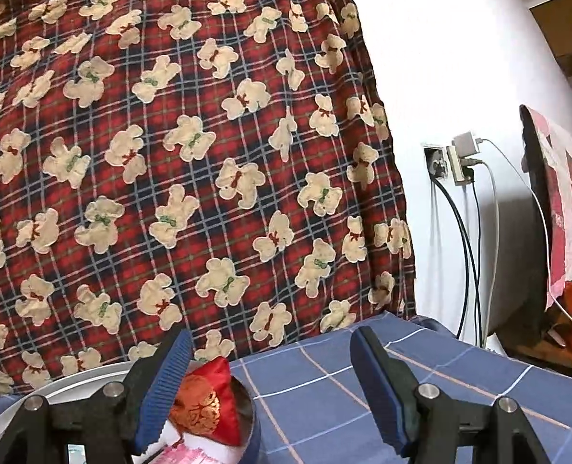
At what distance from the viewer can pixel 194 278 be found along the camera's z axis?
0.393 meters

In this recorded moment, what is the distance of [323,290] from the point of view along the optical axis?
46.2 centimetres

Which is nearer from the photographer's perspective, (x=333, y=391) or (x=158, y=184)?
(x=333, y=391)

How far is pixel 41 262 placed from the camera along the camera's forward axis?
29.7 centimetres

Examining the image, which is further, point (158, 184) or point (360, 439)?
point (158, 184)

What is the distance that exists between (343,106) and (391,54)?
0.847 feet

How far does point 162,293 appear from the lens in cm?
37.8

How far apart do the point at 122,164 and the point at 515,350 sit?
94.6 cm

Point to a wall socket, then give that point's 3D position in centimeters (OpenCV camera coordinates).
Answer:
[453, 164], at (39.4, -16.5, 60.1)

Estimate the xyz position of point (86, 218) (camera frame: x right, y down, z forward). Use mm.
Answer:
(-264, -22, 327)

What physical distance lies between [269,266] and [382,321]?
21.1 centimetres

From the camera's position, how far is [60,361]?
0.309 meters

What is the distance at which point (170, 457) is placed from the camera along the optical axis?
0.511 feet

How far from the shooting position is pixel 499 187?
0.675 m

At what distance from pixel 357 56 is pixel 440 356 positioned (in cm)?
50.6

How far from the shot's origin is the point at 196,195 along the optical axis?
0.395m

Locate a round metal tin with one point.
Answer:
(249, 456)

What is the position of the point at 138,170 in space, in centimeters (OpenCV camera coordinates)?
(-19.9, -8.7, 36.1)

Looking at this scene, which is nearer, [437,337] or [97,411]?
[97,411]
